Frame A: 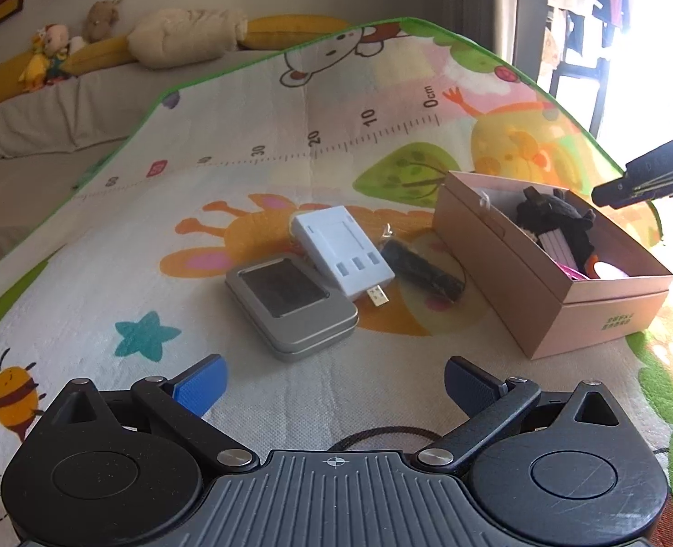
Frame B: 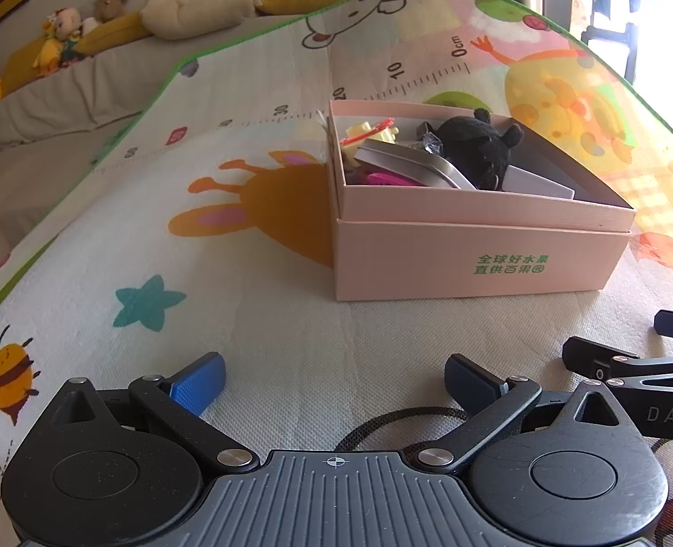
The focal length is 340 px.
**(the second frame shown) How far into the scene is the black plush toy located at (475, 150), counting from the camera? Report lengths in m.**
0.234

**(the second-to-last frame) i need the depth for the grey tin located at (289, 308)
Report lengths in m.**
0.213

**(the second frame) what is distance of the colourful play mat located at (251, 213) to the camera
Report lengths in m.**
0.253

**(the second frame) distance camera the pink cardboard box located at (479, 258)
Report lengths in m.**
0.169

